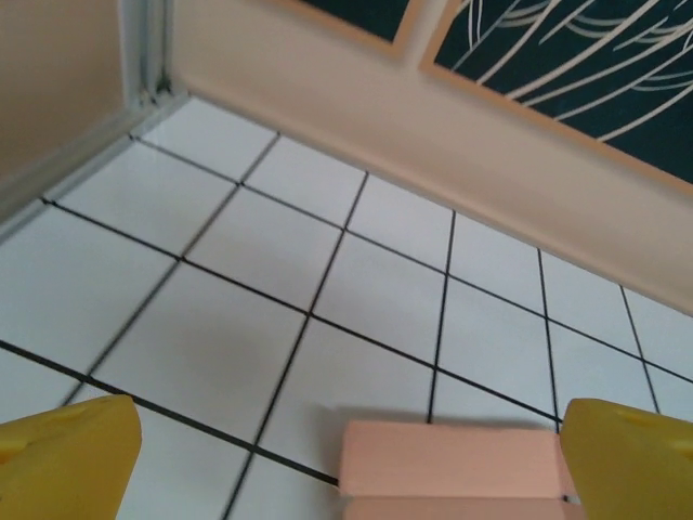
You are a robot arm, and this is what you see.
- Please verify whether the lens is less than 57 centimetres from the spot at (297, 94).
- Yes.
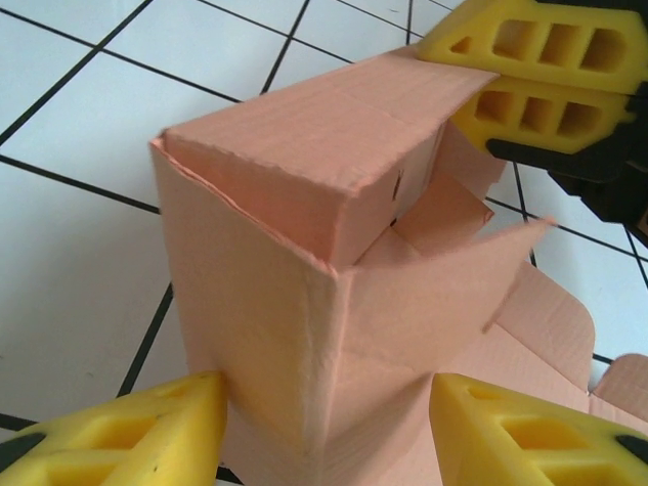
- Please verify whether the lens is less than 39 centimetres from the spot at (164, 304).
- Yes.
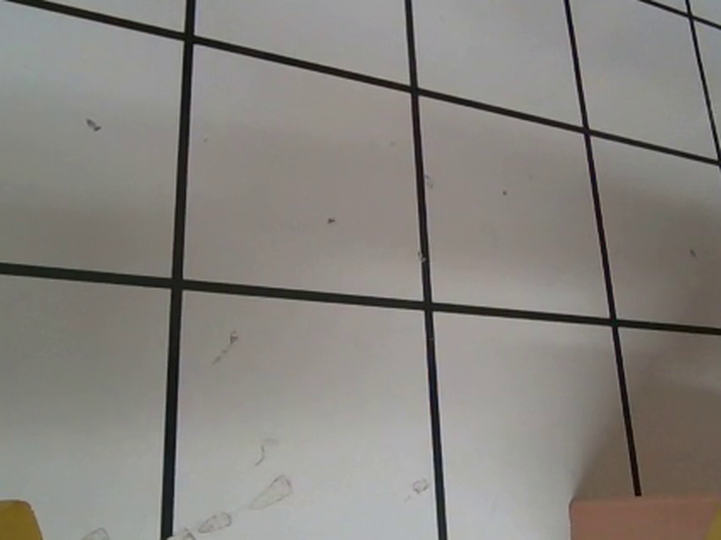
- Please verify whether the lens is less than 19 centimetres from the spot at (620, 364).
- No.
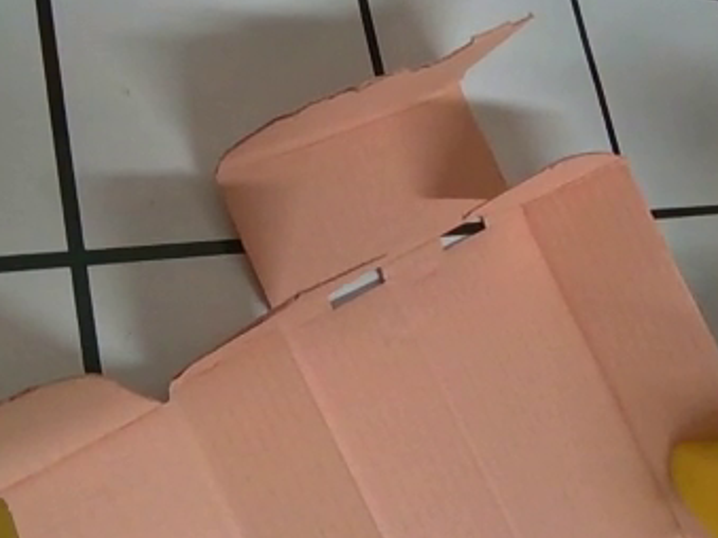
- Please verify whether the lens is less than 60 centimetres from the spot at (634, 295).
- Yes.
